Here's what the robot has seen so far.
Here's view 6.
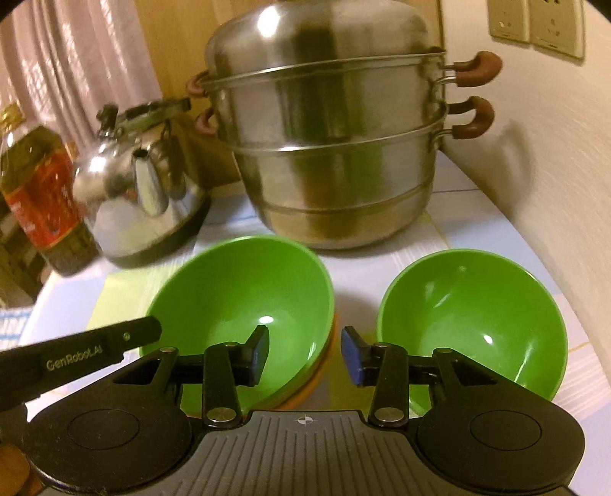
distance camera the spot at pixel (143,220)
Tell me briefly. Estimated at 35.4 centimeters.
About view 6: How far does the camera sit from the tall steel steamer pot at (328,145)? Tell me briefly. Its depth is about 23.3 centimeters.
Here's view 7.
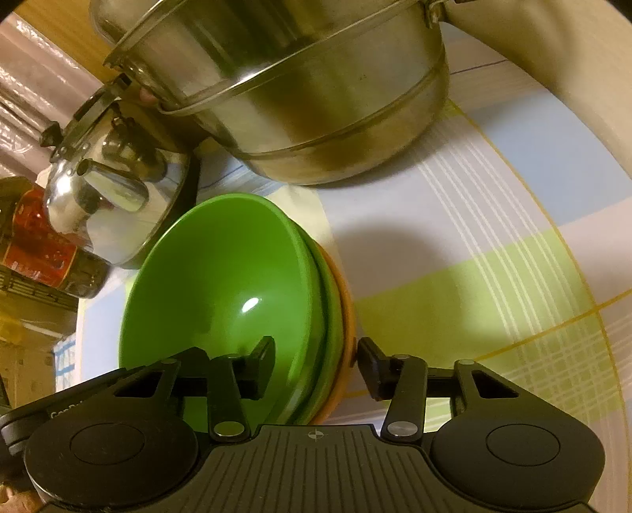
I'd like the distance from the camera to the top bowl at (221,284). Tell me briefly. 18.3 centimeters from the camera.
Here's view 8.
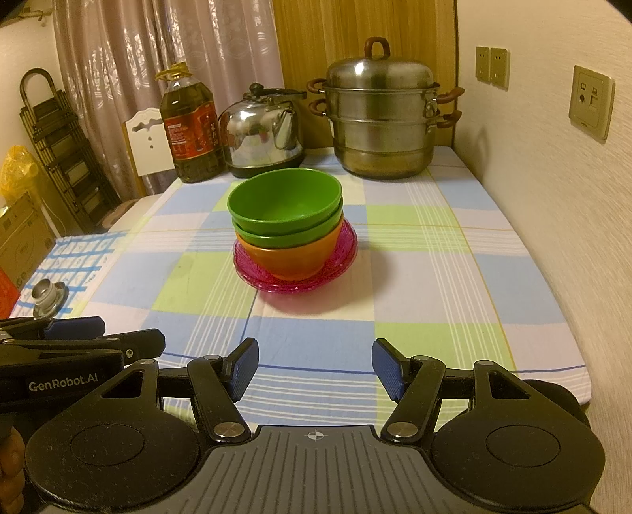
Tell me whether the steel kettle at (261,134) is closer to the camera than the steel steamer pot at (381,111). nope
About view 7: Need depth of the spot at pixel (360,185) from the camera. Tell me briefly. About 26.4 centimeters from the camera.
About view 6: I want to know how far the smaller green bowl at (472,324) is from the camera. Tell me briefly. It's about 21.9 centimeters away.
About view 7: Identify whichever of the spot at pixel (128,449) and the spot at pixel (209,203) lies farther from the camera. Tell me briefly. The spot at pixel (209,203) is deeper.
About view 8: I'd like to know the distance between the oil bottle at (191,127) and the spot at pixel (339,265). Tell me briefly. It comes to 58.6 centimeters.
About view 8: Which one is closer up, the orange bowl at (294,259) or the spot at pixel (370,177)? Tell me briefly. It looks like the orange bowl at (294,259) is nearer.
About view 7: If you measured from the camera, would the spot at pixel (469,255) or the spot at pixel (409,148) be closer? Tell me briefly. The spot at pixel (469,255) sits closer.
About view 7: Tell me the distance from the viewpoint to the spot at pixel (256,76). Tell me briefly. It's 14.8 centimeters away.
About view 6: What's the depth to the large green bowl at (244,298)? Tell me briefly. Maybe 25.3 centimeters.
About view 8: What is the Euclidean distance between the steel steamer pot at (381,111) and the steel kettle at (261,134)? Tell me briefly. approx 30.4 centimeters
